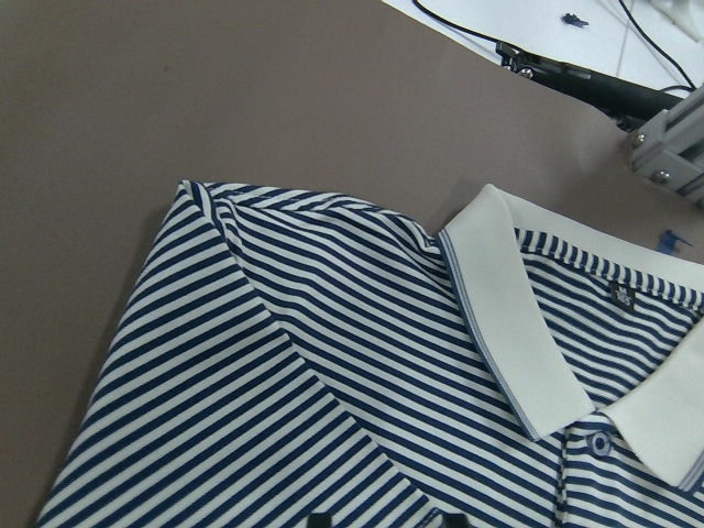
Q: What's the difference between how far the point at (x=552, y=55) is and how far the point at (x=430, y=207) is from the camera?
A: 22.9 centimetres
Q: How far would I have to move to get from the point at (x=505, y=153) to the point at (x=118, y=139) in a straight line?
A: 19.8 centimetres
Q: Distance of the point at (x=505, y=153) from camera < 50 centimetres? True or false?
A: True
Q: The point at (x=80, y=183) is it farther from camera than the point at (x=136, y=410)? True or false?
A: True
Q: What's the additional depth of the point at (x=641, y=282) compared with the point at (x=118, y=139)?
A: 4.1 centimetres
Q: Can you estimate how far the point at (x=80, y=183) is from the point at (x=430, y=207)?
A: 16.0 centimetres
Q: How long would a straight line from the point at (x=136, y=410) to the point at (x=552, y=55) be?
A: 47.8 centimetres
